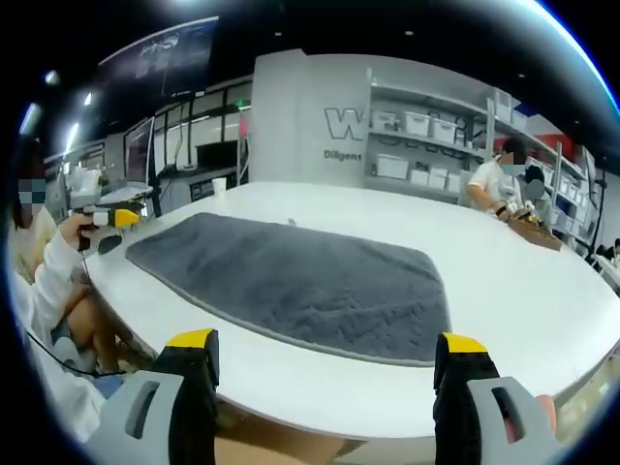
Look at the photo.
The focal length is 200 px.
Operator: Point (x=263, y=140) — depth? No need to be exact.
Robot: Roughly 2.71 meters
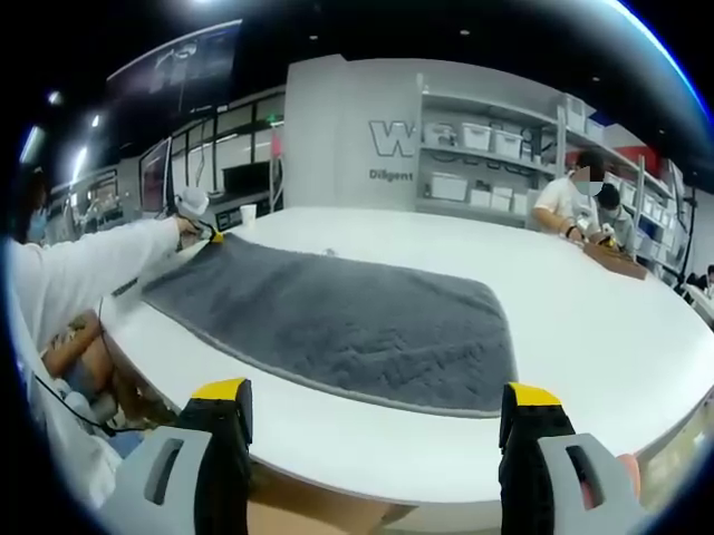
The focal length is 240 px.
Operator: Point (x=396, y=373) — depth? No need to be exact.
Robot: Roughly 0.24 meters
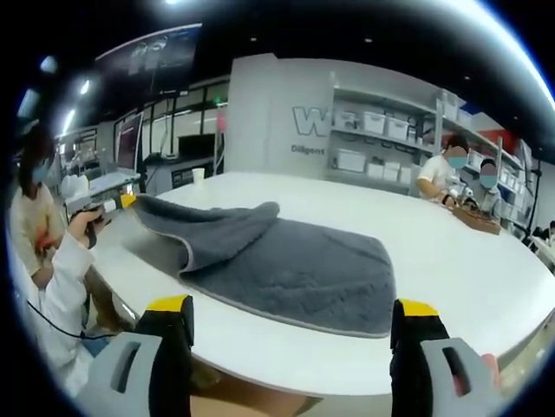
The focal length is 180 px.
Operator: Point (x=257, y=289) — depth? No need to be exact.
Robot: Roughly 0.27 meters
